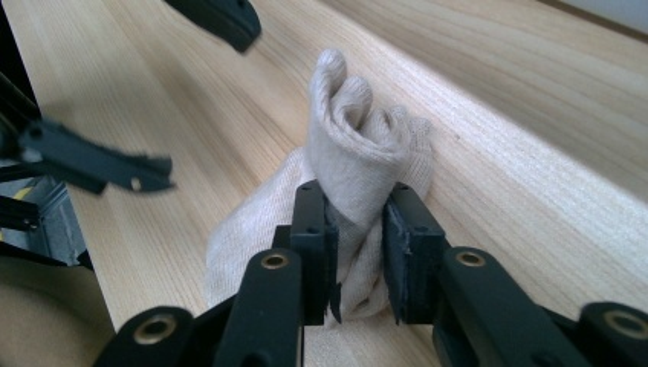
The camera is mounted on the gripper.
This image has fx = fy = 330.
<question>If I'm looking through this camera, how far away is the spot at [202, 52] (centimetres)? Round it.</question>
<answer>19</answer>
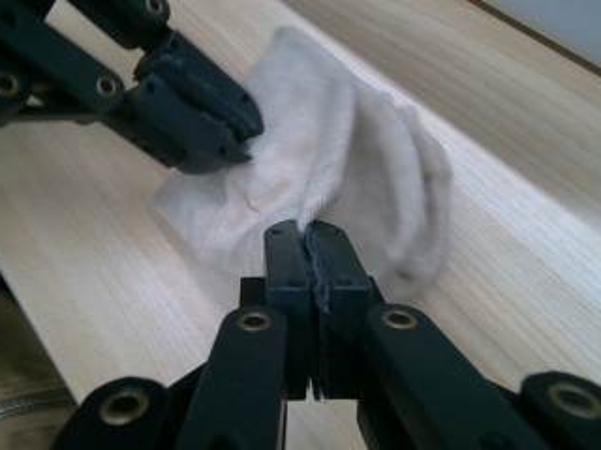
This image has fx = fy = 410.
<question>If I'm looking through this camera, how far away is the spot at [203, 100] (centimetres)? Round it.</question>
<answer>12</answer>
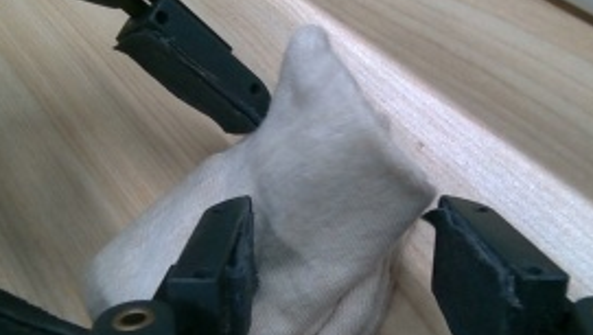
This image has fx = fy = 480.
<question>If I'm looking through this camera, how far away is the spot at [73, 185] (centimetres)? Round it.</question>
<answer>15</answer>
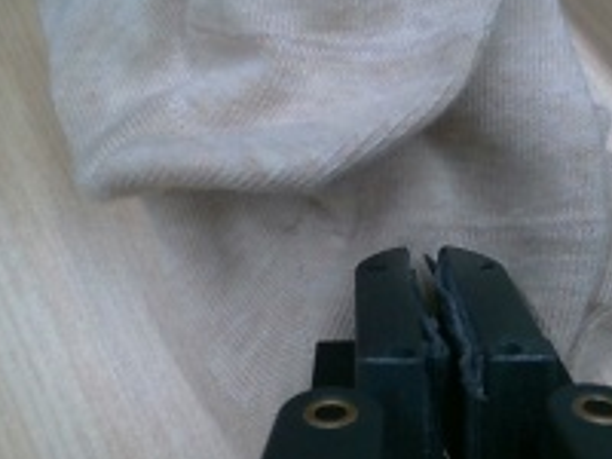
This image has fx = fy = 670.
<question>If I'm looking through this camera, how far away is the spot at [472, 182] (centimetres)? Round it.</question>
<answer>9</answer>
